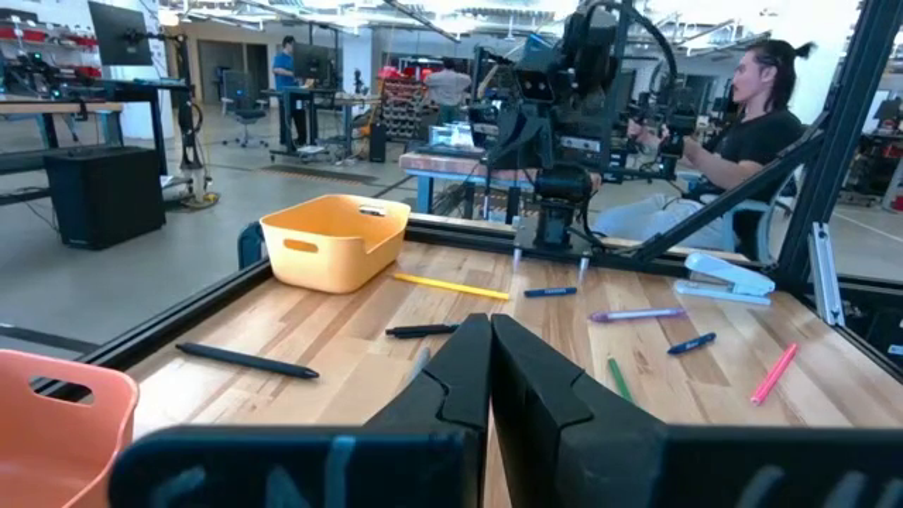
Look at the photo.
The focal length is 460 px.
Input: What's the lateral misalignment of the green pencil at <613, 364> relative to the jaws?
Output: 15 centimetres right
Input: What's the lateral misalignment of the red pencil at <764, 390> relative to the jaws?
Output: 29 centimetres right
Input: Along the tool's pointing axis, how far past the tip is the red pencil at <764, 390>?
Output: 27 centimetres
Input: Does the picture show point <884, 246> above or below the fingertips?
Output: above
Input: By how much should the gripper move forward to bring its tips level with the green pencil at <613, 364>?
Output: 30 centimetres
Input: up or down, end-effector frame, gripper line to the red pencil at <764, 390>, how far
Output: 21 centimetres down
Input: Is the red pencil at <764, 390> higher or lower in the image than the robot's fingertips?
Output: lower
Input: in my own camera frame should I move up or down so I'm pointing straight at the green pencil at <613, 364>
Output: down
